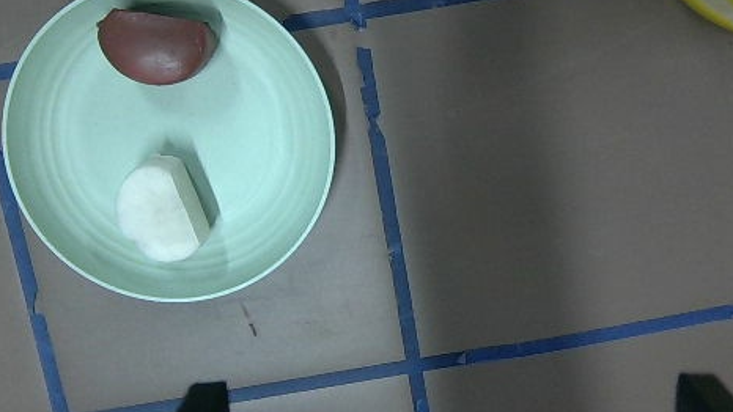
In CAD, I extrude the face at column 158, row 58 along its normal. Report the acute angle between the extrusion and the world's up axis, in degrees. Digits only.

7

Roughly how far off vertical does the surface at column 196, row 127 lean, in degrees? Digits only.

90

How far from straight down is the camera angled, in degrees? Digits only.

14

